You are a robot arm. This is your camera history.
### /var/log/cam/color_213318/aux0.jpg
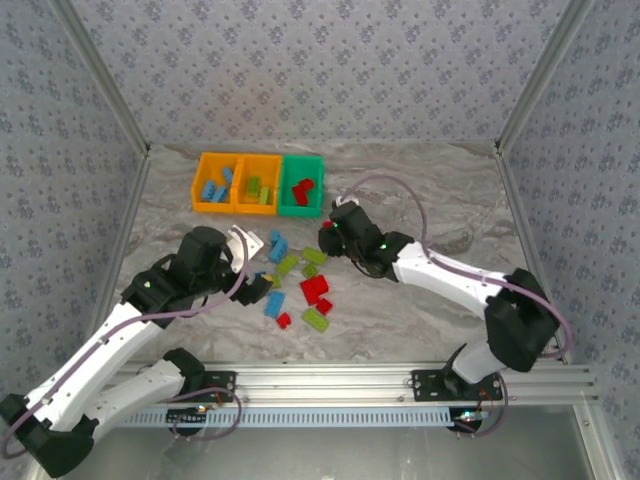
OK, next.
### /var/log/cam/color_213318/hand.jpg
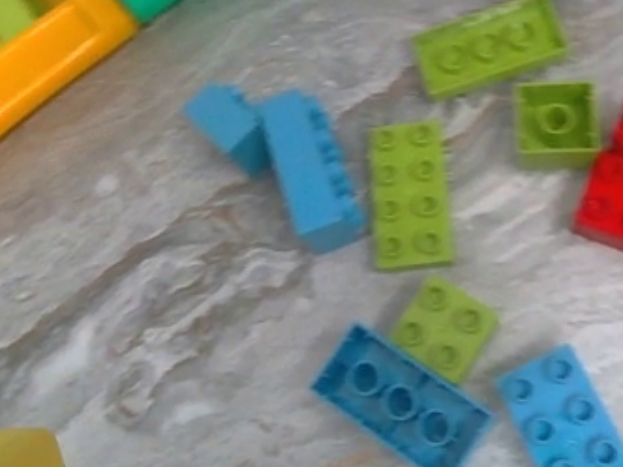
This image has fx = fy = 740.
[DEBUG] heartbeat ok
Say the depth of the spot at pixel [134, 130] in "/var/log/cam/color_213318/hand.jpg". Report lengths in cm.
36.8 centimetres

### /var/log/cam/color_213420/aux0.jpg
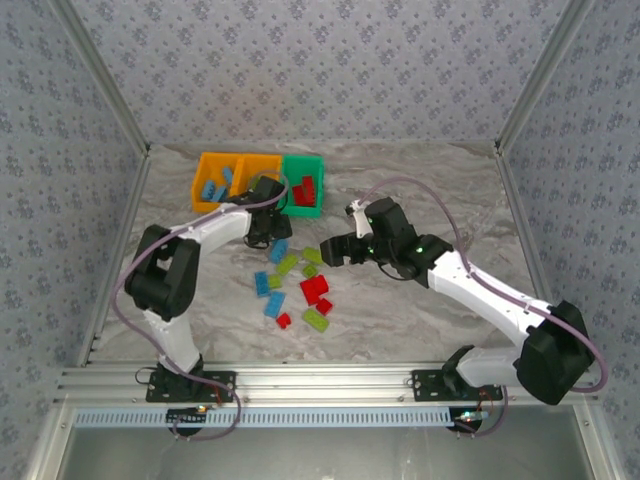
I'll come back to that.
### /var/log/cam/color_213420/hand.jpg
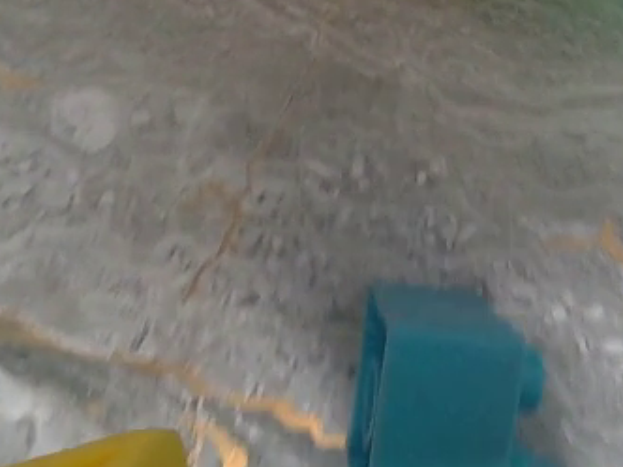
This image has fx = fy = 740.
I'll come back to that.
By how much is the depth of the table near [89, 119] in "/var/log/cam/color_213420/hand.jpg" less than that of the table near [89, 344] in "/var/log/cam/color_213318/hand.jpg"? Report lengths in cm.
21.8 centimetres

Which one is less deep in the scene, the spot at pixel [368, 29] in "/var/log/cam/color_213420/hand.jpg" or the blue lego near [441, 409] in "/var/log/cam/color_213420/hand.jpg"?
The blue lego near [441, 409] in "/var/log/cam/color_213420/hand.jpg"

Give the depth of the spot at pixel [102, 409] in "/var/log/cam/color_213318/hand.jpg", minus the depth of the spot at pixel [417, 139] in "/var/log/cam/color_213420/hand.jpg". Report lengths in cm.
20.7 centimetres

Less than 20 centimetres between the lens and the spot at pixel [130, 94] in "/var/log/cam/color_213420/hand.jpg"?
Yes

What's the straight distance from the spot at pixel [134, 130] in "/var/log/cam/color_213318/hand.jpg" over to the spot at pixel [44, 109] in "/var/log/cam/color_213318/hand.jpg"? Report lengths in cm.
5.3 centimetres

